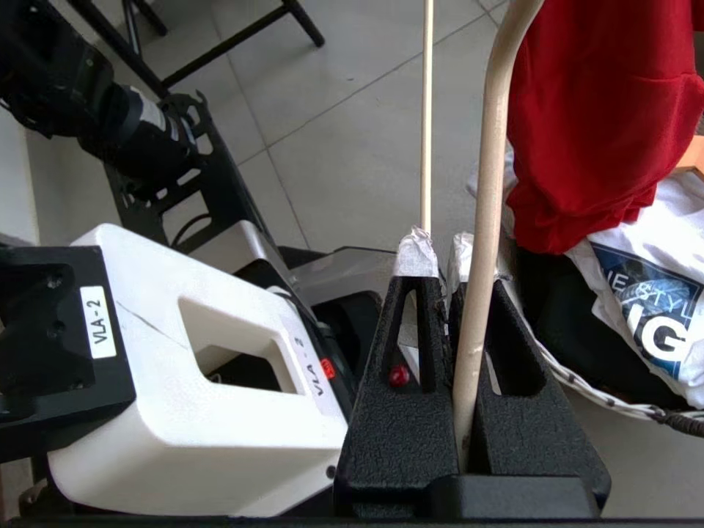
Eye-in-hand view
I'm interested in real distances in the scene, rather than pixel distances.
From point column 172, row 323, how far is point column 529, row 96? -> 305mm
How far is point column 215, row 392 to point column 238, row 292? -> 125mm
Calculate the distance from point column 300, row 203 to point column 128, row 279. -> 866mm
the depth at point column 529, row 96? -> 363mm
